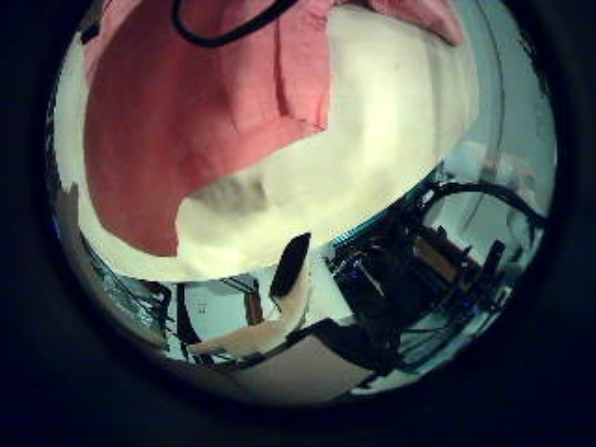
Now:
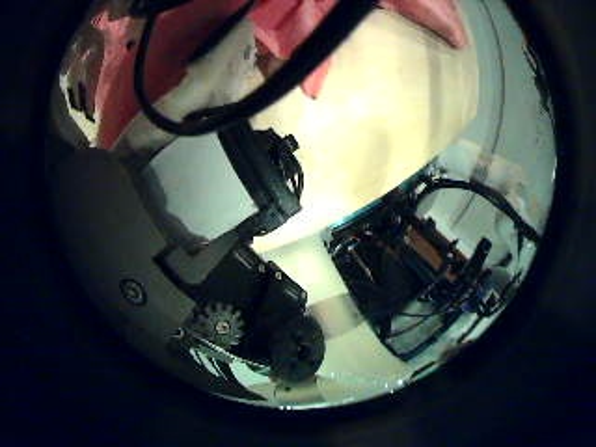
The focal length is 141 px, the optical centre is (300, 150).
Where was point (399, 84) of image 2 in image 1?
[396, 87]
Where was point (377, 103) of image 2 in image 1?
[373, 108]
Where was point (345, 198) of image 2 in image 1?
[345, 212]
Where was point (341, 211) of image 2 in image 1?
[343, 226]
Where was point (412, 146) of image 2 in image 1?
[415, 152]
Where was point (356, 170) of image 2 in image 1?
[356, 181]
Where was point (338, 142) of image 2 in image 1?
[333, 152]
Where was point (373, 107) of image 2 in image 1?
[369, 112]
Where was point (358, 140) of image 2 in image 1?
[355, 149]
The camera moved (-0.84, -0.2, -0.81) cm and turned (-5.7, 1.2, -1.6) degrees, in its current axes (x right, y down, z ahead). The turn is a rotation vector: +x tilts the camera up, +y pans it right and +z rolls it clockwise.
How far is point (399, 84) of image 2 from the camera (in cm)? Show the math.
Match in image 1: (396, 87)
Lens distortion: too large to triangulate
Depth by eye ≈ 11.5 cm
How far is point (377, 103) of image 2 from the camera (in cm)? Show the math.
Match in image 1: (373, 108)
Lens distortion: too large to triangulate
Depth by eye ≈ 11.4 cm
